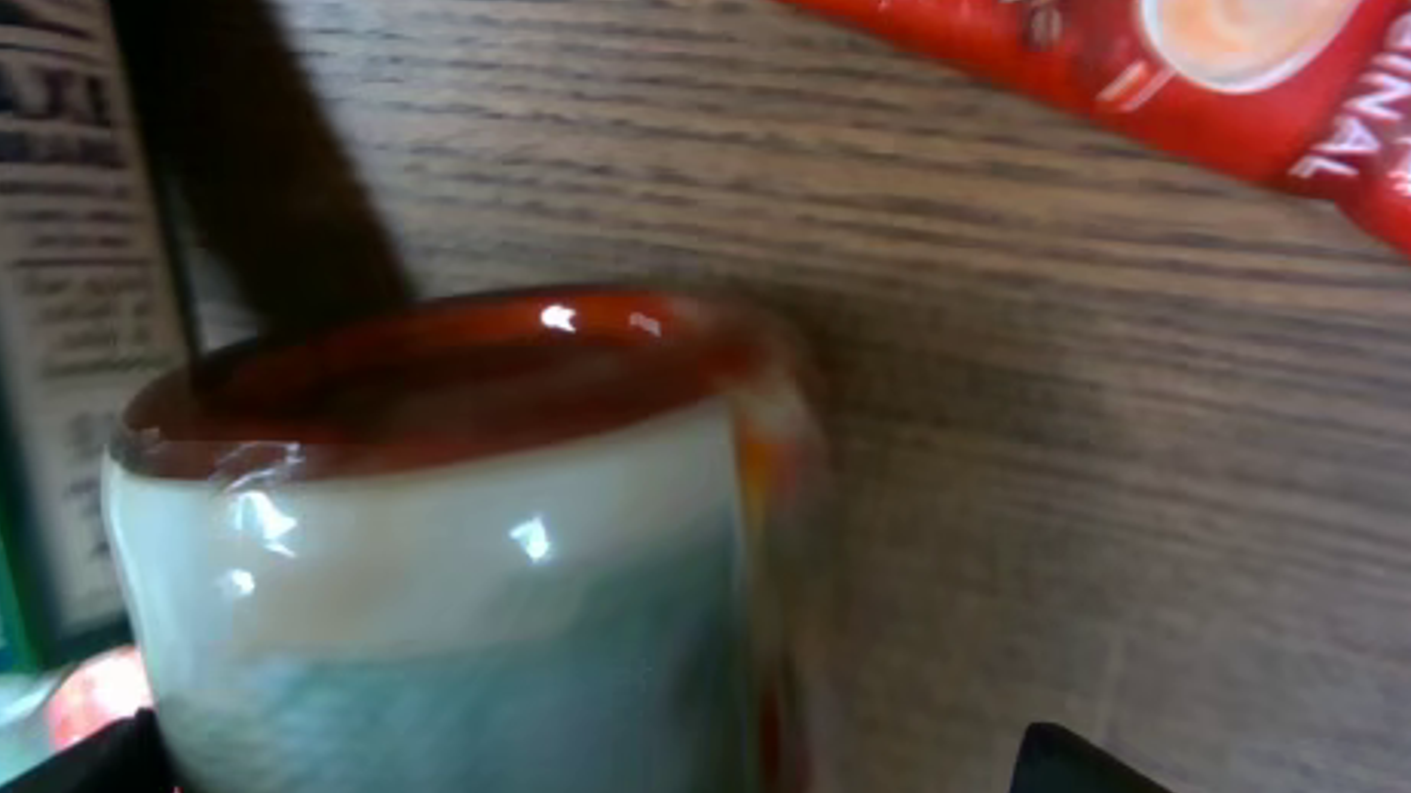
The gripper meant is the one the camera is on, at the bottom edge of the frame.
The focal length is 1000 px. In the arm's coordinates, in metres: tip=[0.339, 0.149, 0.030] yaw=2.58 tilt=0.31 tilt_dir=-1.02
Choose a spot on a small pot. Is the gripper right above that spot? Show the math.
Small pot: at (463, 623)
Where the gripper would land: (588, 768)
Error right in the picture ≈ -0.003 m
Error up in the picture ≈ 0.026 m
Picture right, in the arm's axes = (cos(yaw), sin(yaw)) = (cos(2.58), sin(2.58)) = (-0.846, 0.533)
Picture up, in the arm's axes = (-sin(yaw), cos(yaw)) = (-0.533, -0.846)
Move = error right * picture right + error up * picture up = -0.003 * (-0.846, 0.533) + 0.026 * (-0.533, -0.846) = (-0.011, -0.024) m
New position = tip + move = (0.339, 0.149) + (-0.011, -0.024) = (0.328, 0.125) m
Length of the move = sqrt((-0.011)^2 + (-0.024)^2) = 0.026 m
Lined up (within 0.02 m)? 0.026 >= 0.02, so no
